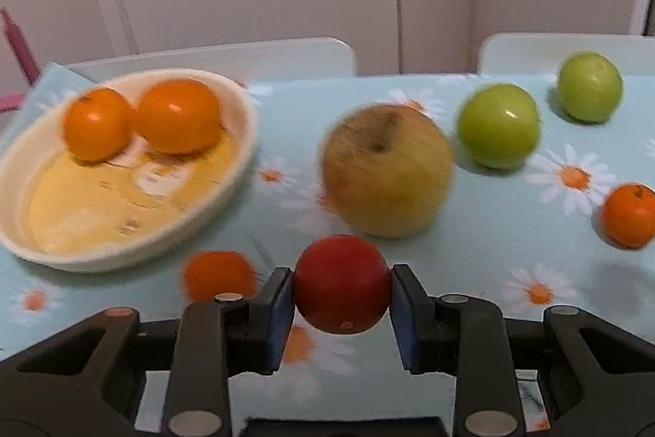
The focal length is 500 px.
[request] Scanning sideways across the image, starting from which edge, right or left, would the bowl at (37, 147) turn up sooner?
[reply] left
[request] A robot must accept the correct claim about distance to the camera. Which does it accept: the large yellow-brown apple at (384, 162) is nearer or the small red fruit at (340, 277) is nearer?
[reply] the small red fruit is nearer
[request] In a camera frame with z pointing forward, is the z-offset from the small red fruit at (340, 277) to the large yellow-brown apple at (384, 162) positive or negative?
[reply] positive
